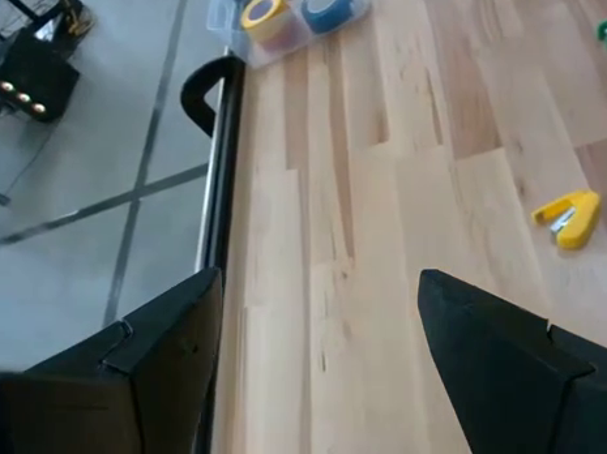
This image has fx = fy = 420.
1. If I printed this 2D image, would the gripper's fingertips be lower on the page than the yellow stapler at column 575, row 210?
Yes.
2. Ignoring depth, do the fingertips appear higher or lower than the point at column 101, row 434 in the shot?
In the shot, the fingertips appear higher than the point at column 101, row 434.
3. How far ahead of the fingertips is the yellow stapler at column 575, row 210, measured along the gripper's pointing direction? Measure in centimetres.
The yellow stapler at column 575, row 210 is 17 cm ahead.
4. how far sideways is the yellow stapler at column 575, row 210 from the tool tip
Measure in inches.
Best guess: 7 in right.
